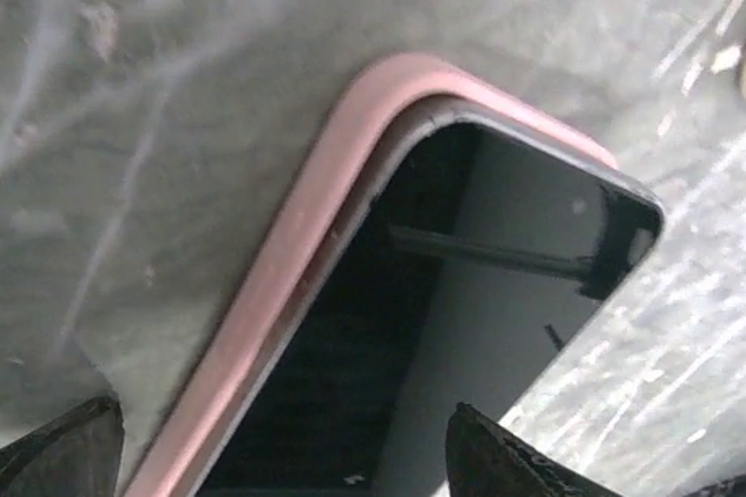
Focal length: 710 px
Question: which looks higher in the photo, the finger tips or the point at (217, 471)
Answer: In the photo, the finger tips appear higher than the point at (217, 471).

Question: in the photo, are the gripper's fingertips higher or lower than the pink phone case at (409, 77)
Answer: In the photo, the gripper's fingertips appear lower than the pink phone case at (409, 77).

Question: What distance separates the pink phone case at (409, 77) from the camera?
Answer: About 0.117 m from the camera.

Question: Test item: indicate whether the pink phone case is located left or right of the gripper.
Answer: Confirmed: right.

